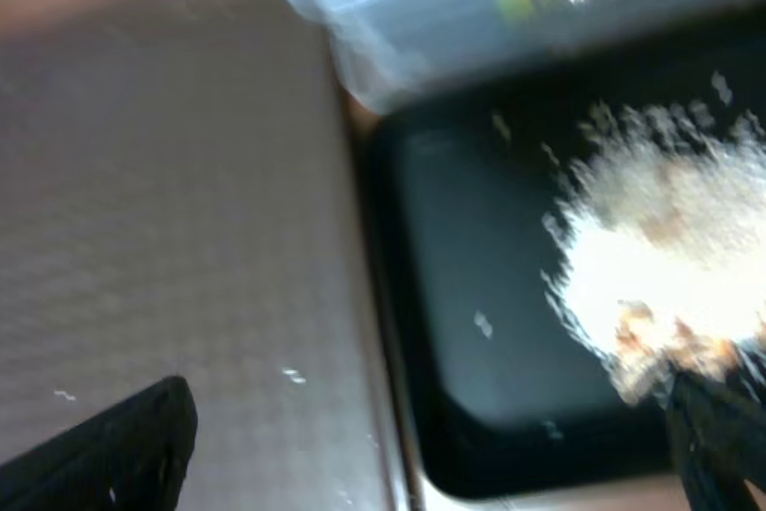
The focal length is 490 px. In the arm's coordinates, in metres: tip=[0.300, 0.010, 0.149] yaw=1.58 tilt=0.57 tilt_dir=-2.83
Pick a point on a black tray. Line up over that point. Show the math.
Black tray: at (526, 426)
Going straight down, the gripper lands at: (480, 341)
Error right in the image ≈ 0.023 m
Error up in the image ≈ -0.042 m
Image right, in the arm's axes = (cos(yaw), sin(yaw)) = (cos(1.58), sin(1.58)) = (-0.009, 1.000)
Image up, in the arm's axes = (-sin(yaw), cos(yaw)) = (-1.000, -0.009)
Move = error right × image right + error up × image up = 0.023 × (-0.009, 1.000) + (-0.042) × (-1.000, -0.009) = (0.042, 0.023) m
Target = tip + move = (0.300, 0.010) + (0.042, 0.023) = (0.342, 0.033) m
Distance to move = √(0.042² + 0.023²) = 0.048 m
Lined up already (within 0.02 m)? 0.048 ≥ 0.02, so no
